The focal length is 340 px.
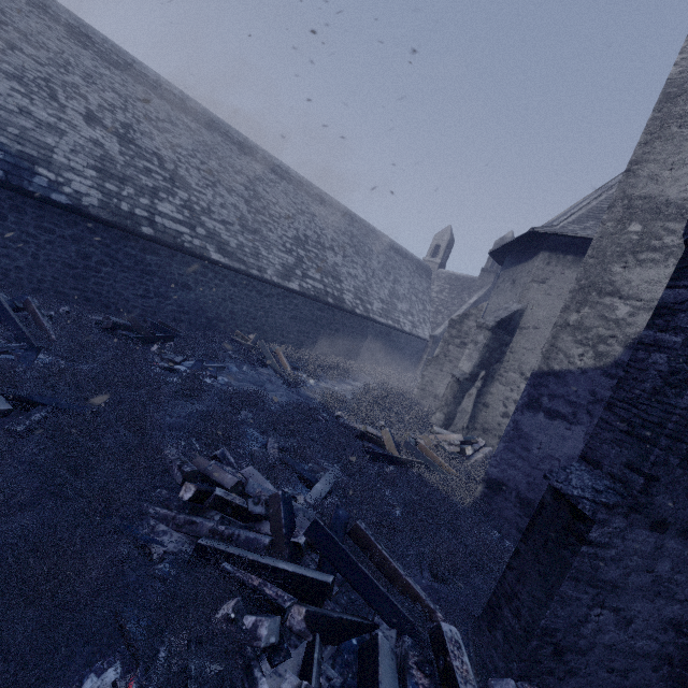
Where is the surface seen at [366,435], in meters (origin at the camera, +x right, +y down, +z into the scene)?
(0.49, 2.05, 7.69)

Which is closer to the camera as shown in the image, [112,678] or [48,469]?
[112,678]

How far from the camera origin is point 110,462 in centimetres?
390

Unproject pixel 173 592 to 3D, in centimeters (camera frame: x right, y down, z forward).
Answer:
(-149, 218, 301)

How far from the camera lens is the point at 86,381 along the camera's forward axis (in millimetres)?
5551

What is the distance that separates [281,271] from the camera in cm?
1418

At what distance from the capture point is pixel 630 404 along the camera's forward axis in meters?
3.21

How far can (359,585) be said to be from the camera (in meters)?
3.59

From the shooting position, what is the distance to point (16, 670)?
2.12 meters

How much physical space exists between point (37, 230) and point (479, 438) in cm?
1344

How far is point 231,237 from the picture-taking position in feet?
42.3

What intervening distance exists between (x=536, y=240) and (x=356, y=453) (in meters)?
9.60

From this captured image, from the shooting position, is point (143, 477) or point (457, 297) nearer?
point (143, 477)

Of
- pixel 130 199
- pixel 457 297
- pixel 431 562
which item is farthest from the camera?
pixel 457 297

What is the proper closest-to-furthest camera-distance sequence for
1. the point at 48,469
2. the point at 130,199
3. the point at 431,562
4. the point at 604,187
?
the point at 48,469 → the point at 431,562 → the point at 130,199 → the point at 604,187

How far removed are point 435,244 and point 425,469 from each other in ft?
92.3

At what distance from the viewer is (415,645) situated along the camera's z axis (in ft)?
11.1

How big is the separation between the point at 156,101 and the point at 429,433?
16194 millimetres

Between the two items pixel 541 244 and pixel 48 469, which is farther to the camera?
pixel 541 244

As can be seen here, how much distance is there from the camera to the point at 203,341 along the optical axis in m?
11.0

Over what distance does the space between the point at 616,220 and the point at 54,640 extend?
29.7ft

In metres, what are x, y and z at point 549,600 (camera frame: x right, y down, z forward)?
(1.82, 2.26, 3.04)

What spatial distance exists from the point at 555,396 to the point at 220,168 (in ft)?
49.4
